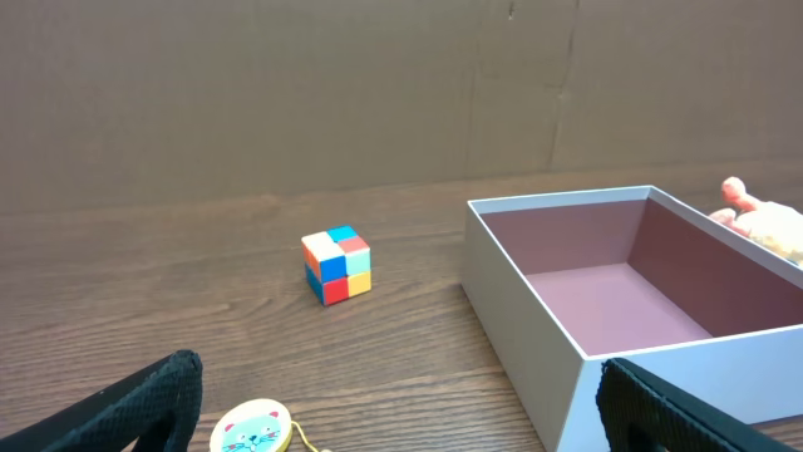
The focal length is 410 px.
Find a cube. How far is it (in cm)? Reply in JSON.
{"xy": [335, 249], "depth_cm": 37.1}
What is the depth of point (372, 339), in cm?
34.3
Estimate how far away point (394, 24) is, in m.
0.520
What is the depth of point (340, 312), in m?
0.374
